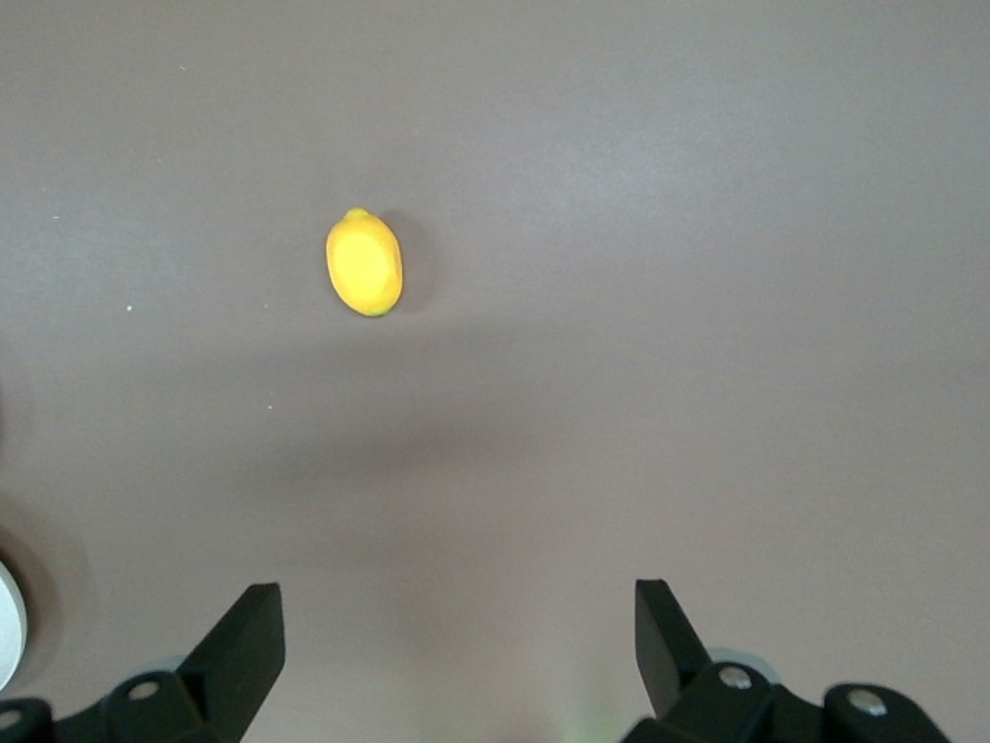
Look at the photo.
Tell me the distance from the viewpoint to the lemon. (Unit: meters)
0.490
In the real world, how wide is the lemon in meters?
0.060
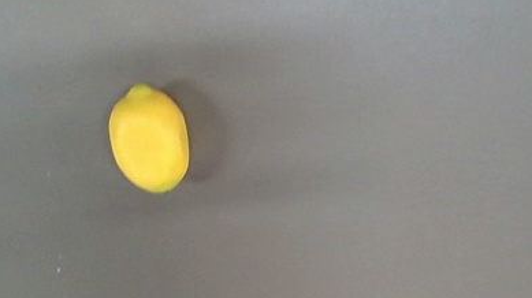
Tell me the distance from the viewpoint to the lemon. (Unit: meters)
0.421
